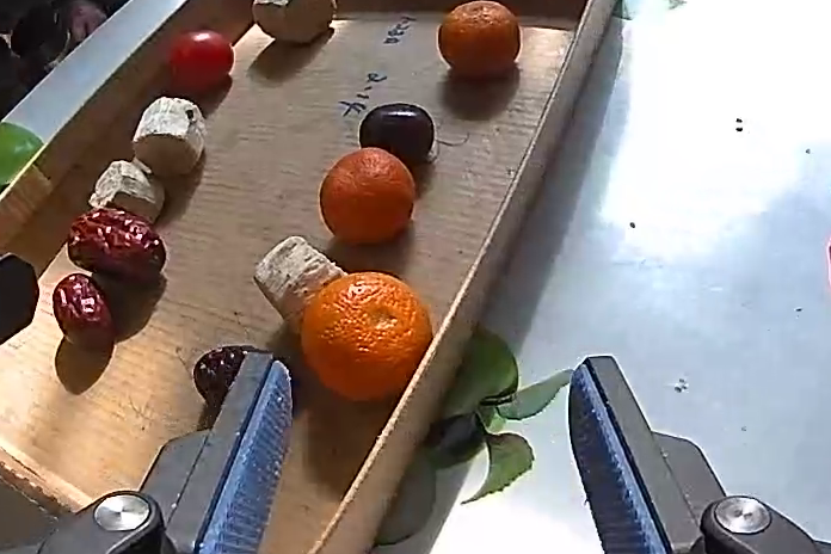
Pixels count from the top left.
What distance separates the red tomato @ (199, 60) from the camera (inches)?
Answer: 13.1 in.
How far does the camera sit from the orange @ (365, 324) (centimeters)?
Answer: 18.7 cm.
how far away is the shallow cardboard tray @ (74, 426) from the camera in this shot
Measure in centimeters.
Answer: 22.2 cm.
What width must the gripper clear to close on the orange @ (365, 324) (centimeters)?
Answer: 3.3 cm.
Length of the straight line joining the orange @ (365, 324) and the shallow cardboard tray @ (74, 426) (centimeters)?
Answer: 12.0 cm.
